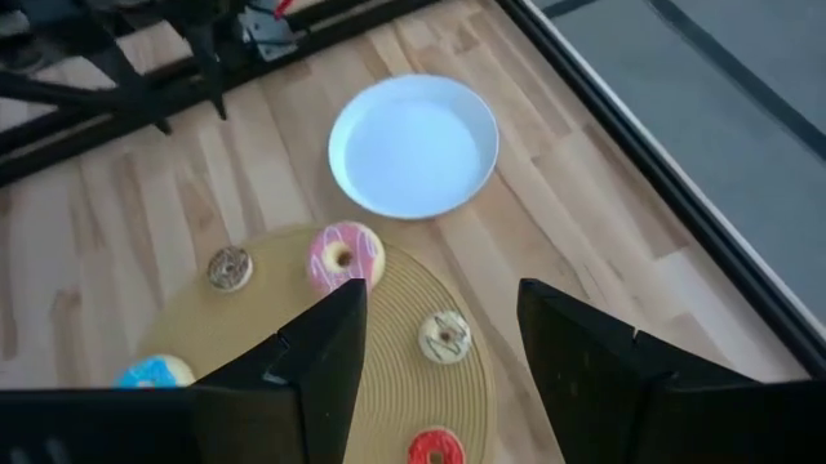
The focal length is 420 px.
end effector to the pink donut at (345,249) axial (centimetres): 31
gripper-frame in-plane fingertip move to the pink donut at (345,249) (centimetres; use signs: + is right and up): -8, -12
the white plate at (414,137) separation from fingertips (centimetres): 42
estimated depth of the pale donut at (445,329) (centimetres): 40
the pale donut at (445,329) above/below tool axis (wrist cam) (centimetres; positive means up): -17
